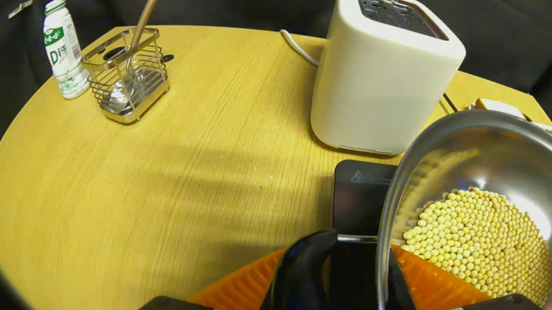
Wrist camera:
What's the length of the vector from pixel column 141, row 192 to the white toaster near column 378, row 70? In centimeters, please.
~27.2 cm

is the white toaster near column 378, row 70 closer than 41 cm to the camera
Yes

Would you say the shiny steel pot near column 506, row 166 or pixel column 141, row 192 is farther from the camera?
The farther one is pixel column 141, row 192.

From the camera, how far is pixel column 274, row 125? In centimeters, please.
33.0 cm, roughly.

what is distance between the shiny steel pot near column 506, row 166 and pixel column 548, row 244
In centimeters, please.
Best guess: 11.8 cm.

